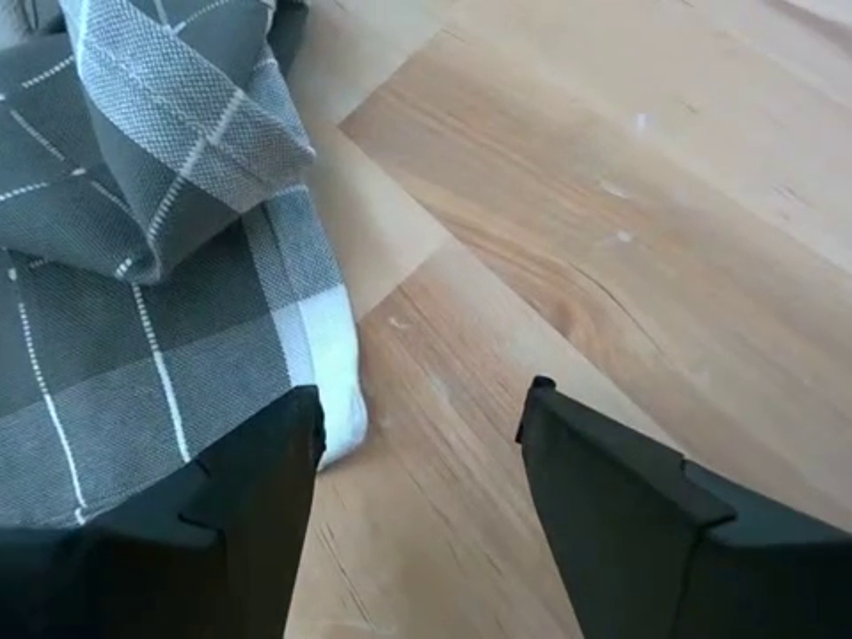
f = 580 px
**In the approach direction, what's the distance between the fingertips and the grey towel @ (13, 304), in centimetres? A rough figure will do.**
4

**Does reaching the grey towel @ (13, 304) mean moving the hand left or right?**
left

